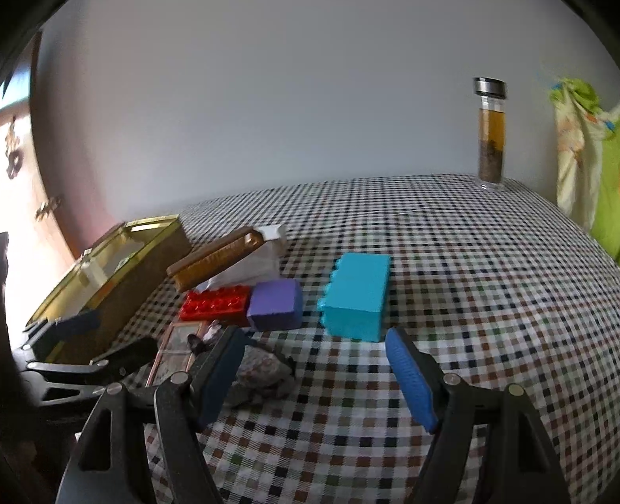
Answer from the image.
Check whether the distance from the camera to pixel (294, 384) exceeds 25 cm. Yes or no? No
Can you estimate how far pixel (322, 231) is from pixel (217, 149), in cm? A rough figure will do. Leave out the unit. 36
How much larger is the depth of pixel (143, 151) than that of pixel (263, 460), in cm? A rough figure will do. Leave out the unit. 41
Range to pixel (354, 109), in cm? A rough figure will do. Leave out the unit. 41
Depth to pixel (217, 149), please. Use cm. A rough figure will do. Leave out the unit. 48
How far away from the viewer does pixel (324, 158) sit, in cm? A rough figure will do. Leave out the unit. 47
